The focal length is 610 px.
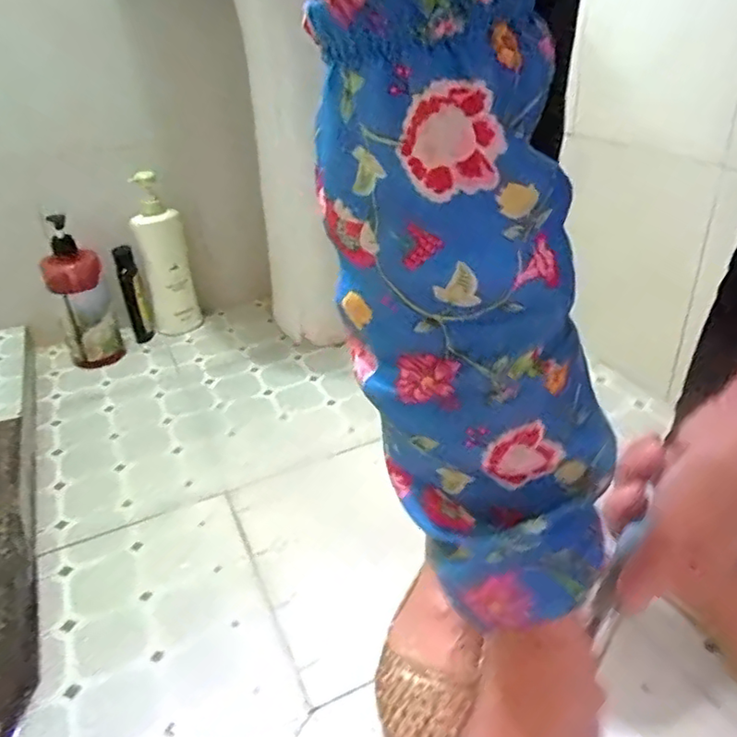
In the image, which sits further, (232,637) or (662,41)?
(662,41)

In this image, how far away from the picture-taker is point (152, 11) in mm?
919

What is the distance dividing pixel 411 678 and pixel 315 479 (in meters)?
0.30

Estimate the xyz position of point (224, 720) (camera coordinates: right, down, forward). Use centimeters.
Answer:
(-11.6, 28.5, 49.3)

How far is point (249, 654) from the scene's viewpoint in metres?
0.55

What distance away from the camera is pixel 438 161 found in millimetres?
188

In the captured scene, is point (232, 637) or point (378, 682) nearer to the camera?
point (378, 682)

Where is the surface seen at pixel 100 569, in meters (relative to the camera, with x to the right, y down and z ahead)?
(-0.276, 0.207, 0.627)

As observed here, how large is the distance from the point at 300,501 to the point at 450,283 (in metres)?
0.54

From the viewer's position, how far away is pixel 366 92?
0.19 meters

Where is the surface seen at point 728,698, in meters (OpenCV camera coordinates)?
(0.285, 0.261, 0.482)

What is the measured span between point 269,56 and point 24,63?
1.120 feet

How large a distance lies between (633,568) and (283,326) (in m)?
0.78

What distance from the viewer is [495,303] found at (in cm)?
22.0

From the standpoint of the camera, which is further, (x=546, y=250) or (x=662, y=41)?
(x=662, y=41)

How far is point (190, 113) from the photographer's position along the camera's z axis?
105.5cm

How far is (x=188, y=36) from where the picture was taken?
3.284 feet

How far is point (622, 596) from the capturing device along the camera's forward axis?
1.061 ft

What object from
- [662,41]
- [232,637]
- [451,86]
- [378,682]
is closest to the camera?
[451,86]

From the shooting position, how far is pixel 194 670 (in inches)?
20.95

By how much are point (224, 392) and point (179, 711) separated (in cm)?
47.0

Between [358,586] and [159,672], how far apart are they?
0.643 ft

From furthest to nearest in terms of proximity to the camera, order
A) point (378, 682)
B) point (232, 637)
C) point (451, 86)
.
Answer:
point (232, 637) > point (378, 682) > point (451, 86)
